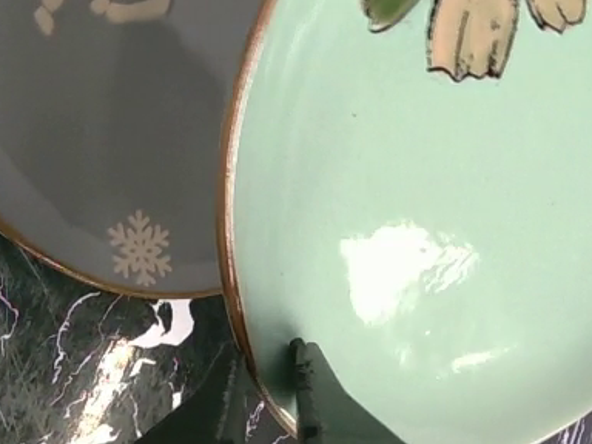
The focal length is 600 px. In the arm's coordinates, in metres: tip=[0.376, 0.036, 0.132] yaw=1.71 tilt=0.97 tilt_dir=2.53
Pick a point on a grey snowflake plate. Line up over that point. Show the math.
Grey snowflake plate: at (54, 43)
Where the gripper would land: (57, 275)
Error right in the picture ≈ -0.018 m
Error up in the picture ≈ 0.078 m
Picture right, in the arm's axes = (cos(yaw), sin(yaw)) = (cos(1.71), sin(1.71)) = (-0.139, 0.990)
Picture up, in the arm's axes = (-sin(yaw), cos(yaw)) = (-0.990, -0.139)
Move = error right × picture right + error up × picture up = -0.018 × (-0.139, 0.990) + 0.078 × (-0.990, -0.139) = (-0.075, -0.029) m
New position = tip + move = (0.376, 0.036) + (-0.075, -0.029) = (0.301, 0.007) m
Distance to move = √((-0.075)² + (-0.029)²) = 0.080 m
Lined up already (within 0.02 m)? 0.080 ≥ 0.02, so no
